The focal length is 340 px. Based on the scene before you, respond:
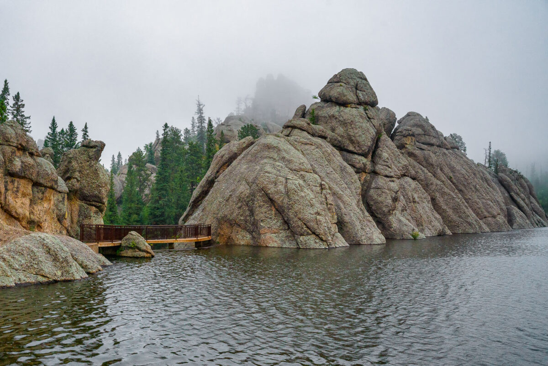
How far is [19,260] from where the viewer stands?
19.6 metres

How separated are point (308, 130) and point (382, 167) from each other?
53.2 ft

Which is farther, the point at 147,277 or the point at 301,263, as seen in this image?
the point at 301,263

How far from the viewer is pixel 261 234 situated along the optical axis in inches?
1713

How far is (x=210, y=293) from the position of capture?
18.6m

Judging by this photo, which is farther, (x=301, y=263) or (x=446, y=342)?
(x=301, y=263)

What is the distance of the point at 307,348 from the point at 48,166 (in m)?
28.4

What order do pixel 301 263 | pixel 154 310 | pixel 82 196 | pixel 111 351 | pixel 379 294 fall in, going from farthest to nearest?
pixel 82 196 > pixel 301 263 > pixel 379 294 > pixel 154 310 > pixel 111 351

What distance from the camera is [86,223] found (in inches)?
1358

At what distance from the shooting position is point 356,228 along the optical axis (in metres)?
47.3

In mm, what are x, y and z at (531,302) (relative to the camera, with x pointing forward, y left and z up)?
(17906, -13643, -6319)

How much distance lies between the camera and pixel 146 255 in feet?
106

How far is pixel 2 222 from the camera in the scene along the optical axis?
2394 centimetres

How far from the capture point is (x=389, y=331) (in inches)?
522

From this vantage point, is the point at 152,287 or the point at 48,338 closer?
the point at 48,338

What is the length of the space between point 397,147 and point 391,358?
7309 cm

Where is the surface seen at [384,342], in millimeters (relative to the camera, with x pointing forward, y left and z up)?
(12141, -3981, -5729)

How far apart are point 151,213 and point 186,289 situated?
62333 millimetres

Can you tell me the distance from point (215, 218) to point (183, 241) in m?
7.45

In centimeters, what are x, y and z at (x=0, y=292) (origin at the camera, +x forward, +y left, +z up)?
(1725, 1398, -557)

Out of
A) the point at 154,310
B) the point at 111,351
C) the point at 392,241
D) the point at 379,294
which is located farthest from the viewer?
the point at 392,241

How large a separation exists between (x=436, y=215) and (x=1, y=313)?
70.3m

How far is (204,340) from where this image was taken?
12109 mm
